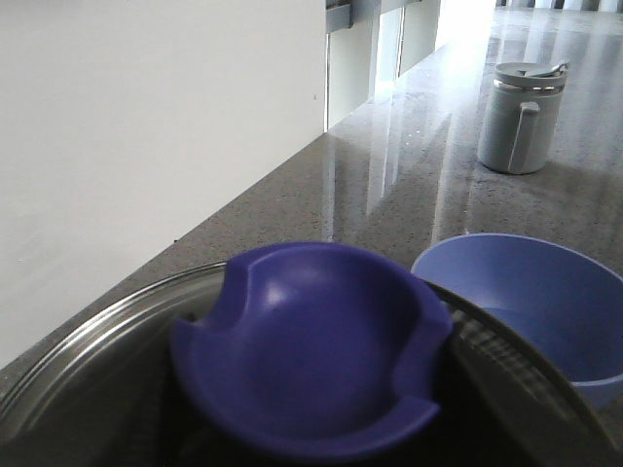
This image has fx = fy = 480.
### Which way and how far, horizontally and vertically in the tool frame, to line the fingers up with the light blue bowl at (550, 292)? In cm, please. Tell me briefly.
The gripper should go 18.5 centimeters right and 11.3 centimeters down.

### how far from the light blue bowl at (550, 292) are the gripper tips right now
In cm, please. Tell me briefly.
It measures 31.2 centimeters.

